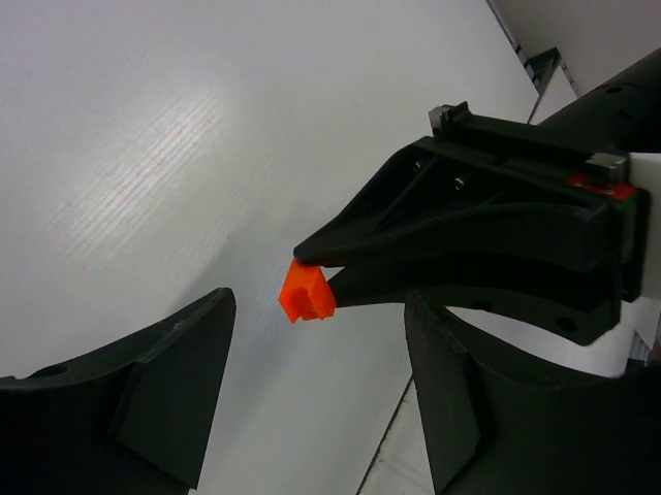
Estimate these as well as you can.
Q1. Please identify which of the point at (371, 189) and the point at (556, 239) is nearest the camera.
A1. point at (556, 239)

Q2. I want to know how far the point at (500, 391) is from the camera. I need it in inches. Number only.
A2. 2.5

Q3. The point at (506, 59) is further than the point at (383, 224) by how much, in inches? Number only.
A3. 16.7

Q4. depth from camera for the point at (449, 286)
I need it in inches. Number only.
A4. 6.7

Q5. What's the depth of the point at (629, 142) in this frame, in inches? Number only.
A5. 5.9

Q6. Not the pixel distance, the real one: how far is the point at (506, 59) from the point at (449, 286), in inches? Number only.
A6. 22.3

